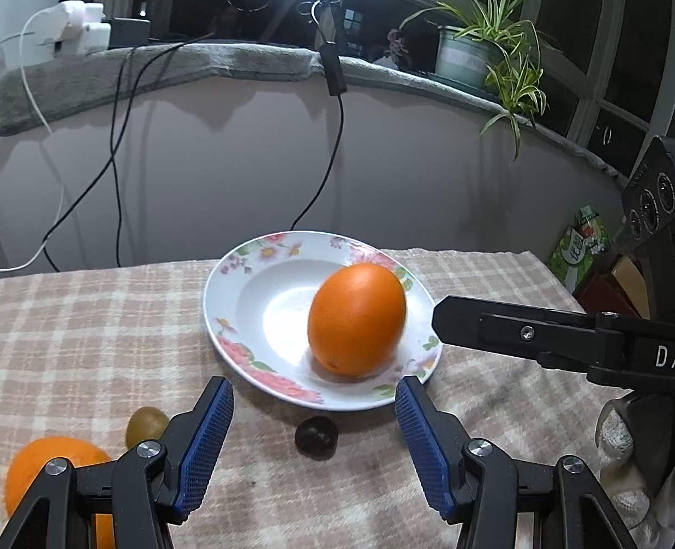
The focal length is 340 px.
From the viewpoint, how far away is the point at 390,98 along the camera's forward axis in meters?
0.407

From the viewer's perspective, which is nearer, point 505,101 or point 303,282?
point 303,282

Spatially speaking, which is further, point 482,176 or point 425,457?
point 482,176

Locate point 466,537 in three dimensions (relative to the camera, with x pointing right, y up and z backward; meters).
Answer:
(0.027, -0.051, -0.048)

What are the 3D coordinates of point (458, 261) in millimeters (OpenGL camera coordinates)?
(151, 17, -400)

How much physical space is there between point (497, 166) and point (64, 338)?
2.158 feet

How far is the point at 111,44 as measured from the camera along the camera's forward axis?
25.5 cm

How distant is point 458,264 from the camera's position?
394mm

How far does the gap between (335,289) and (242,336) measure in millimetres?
72

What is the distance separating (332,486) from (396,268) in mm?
190

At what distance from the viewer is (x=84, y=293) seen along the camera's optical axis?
22.5 cm

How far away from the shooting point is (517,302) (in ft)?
1.189

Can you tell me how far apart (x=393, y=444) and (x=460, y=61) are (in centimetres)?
57.3

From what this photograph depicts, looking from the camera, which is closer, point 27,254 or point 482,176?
point 27,254

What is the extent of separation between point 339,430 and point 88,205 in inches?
16.27

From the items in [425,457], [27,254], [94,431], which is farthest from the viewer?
[27,254]

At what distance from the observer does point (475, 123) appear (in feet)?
1.536

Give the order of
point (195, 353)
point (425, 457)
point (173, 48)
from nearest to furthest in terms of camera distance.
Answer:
point (425, 457) → point (195, 353) → point (173, 48)

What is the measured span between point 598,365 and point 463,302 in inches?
2.26

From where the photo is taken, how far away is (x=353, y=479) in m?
0.172

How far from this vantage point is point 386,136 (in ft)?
1.460

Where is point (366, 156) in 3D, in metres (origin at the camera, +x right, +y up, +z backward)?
(0.042, 0.167, -0.456)

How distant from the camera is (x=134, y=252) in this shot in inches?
16.56
